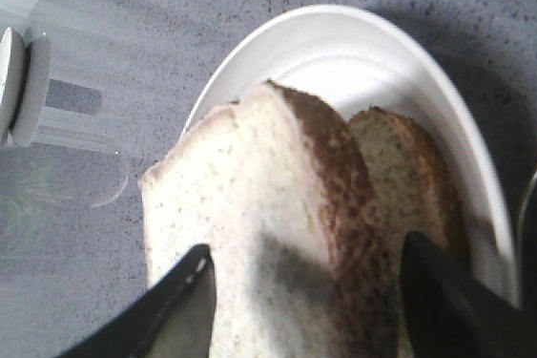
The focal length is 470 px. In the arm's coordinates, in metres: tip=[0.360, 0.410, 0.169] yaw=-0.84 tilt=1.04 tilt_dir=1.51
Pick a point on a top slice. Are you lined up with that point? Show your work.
Top slice: pixel (249, 215)
Spot straight below the gripper: (314, 274)
Offset right in the picture: about -0.016 m
Offset up in the picture: about 0.016 m
Picture right, in the arm's axes = (cos(yaw), sin(yaw)) = (cos(-0.84), sin(-0.84)) = (0.667, -0.745)
Picture up, in the arm's axes = (-sin(yaw), cos(yaw)) = (0.745, 0.667)
Move = offset right * picture right + offset up * picture up = -0.016 * (0.667, -0.745) + 0.016 * (0.745, 0.667) = (0.001, 0.023) m
New position = tip + move = (0.360, 0.410) + (0.001, 0.023) = (0.361, 0.433) m
Length of the move = sqrt(0.001^2 + 0.023^2) = 0.023 m
Lined up (within 0.02 m)? 0.023 >= 0.02, so no
